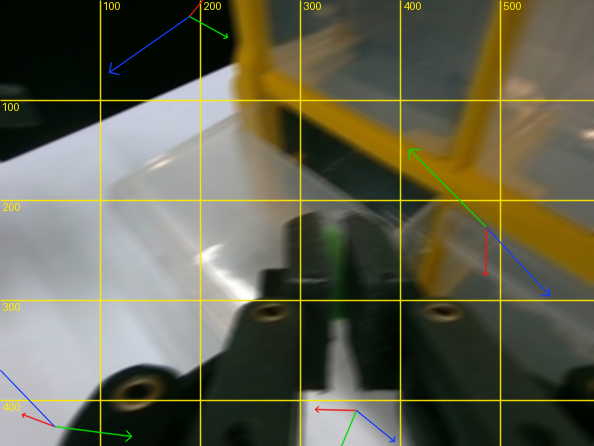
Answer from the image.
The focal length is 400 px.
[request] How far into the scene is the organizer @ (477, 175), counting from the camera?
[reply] ~15.3 cm
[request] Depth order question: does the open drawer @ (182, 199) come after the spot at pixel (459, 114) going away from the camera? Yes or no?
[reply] yes
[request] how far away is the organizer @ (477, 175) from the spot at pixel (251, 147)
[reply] ~12.0 cm
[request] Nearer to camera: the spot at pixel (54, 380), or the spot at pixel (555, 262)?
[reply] the spot at pixel (555, 262)
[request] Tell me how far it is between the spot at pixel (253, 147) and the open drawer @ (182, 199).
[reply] ~4.9 cm
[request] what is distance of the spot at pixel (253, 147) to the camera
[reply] ~22.3 cm
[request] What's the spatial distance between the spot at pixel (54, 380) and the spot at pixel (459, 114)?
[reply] ~25.7 cm
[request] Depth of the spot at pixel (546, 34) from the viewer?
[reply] ~11.3 cm
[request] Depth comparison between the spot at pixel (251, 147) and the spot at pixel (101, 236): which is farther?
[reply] the spot at pixel (101, 236)
